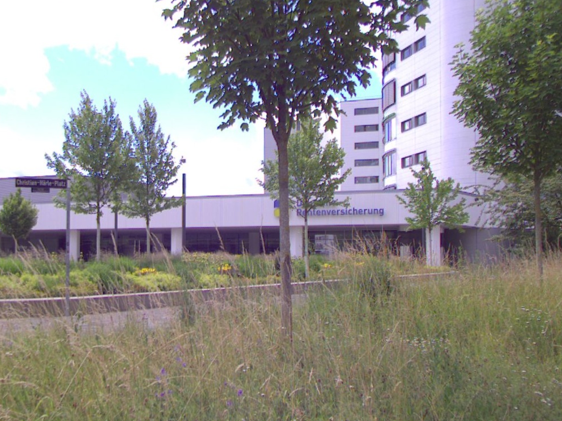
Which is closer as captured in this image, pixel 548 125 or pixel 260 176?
pixel 548 125

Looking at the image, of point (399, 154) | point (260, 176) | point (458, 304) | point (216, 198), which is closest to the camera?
point (458, 304)

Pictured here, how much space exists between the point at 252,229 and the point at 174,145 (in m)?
29.2

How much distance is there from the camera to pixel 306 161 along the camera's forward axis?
21.7m

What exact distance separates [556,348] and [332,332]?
249cm

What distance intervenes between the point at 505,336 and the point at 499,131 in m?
7.74

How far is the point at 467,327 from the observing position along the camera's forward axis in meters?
7.24

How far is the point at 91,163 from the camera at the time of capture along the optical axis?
1928 centimetres

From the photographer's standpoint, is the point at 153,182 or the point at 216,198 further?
the point at 216,198

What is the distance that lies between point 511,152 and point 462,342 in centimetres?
746

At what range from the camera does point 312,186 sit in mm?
22163

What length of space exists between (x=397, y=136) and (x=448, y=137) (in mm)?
7271

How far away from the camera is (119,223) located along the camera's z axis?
150 feet

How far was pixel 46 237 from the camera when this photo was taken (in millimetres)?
56277

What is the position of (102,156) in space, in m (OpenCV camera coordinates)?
(-6.25, -1.85, 19.13)

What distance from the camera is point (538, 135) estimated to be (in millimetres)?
11830

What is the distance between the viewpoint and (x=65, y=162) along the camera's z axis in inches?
786

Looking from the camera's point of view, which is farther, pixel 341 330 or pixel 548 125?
pixel 548 125

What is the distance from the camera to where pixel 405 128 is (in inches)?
2189

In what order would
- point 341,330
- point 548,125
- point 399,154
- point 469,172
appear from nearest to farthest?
point 341,330, point 548,125, point 469,172, point 399,154

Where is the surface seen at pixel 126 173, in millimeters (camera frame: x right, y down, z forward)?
(-5547, -1297, 19666)

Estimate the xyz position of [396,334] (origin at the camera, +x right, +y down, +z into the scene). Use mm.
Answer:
(1237, 1317, 6421)

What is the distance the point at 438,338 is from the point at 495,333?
0.69m
